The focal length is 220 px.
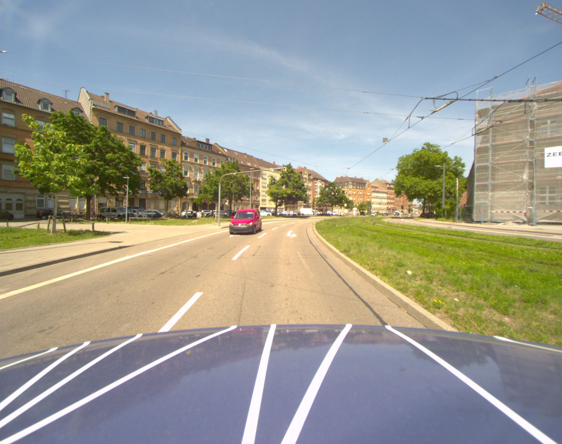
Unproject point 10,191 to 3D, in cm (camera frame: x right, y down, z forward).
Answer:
(-3711, -410, 2906)

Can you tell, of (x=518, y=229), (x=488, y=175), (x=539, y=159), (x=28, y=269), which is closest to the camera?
(x=28, y=269)

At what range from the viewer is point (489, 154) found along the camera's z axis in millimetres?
24077

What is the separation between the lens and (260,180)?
7071cm

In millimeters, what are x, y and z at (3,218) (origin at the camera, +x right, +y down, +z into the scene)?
(-32154, -401, 24598)

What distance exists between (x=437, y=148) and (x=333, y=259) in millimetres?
59817

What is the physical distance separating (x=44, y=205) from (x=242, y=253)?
41.0 meters

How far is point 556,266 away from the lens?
21.4 feet

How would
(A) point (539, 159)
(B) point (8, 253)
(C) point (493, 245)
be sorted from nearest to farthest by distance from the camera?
(B) point (8, 253), (C) point (493, 245), (A) point (539, 159)

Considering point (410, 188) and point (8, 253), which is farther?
point (410, 188)

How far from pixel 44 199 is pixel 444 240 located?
48.5 m

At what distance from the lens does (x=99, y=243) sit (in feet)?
36.2

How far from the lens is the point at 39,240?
34.9 feet

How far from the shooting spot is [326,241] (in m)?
11.4

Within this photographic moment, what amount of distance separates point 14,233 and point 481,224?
38.3 metres

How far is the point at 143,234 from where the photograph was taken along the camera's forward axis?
14732 millimetres

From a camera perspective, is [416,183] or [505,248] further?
[416,183]

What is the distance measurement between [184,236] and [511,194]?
32546 millimetres

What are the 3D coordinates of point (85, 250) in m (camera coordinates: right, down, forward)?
(-8.09, 1.17, 8.97)

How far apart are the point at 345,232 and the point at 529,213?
71.2 feet

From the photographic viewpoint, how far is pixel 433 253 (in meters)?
8.64

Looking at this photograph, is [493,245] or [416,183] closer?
[493,245]

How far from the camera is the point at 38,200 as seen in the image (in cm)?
3150
